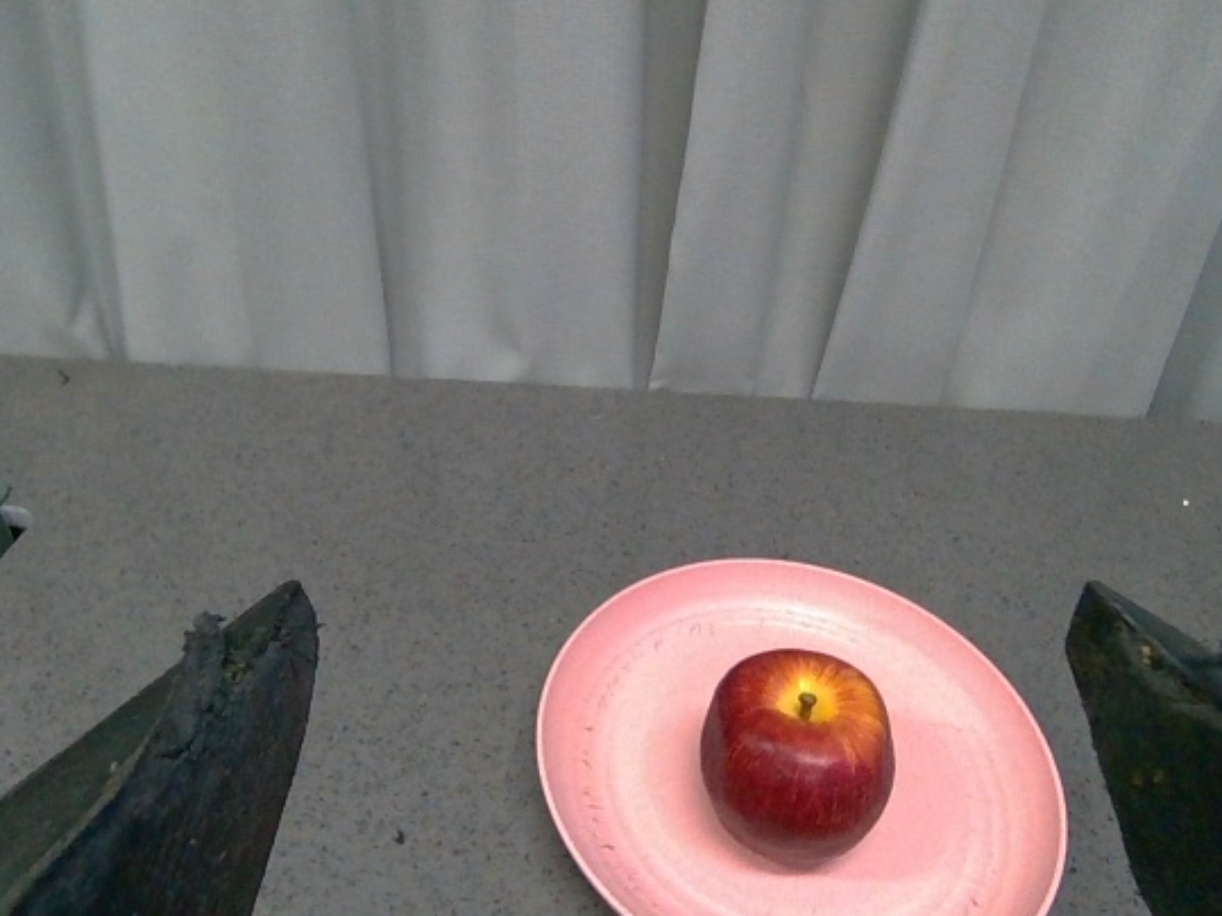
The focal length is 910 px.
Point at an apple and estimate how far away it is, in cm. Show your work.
Location: (794, 728)
Edge pixels: (798, 649), (798, 862)
Size in pixels = 862 − 649 = 213 px
Real size ≈ 8.1 cm
Depth = focal length × real size / size in pixels = 910 × 8.1 / 213 = 34.6 cm
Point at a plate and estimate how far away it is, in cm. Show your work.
Location: (946, 887)
Edge pixels: (540, 768), (1055, 768)
Size in pixels = 1055 − 540 = 515 px
Real size ≈ 22.5 cm
Depth = focal length × real size / size in pixels = 910 × 22.5 / 515 = 39.8 cm
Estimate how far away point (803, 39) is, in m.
0.566
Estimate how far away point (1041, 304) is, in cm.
66.3
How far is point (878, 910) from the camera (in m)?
0.359
